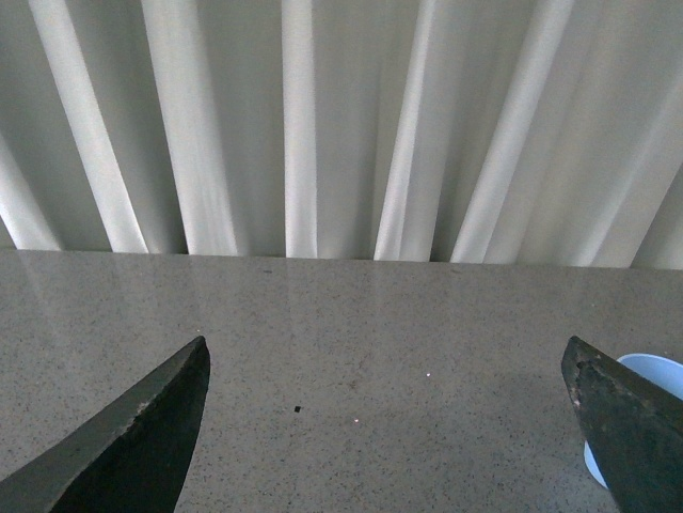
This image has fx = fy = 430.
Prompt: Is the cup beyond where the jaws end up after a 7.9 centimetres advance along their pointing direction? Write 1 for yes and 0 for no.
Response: 1

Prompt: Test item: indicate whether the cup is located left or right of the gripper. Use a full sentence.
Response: Relative to my fingers, the cup is on my right.

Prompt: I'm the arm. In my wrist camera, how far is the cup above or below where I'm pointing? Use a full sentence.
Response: The vertical component of the cup's offset from the gripper axis, in the wrist image, is 17.3 centimetres down.

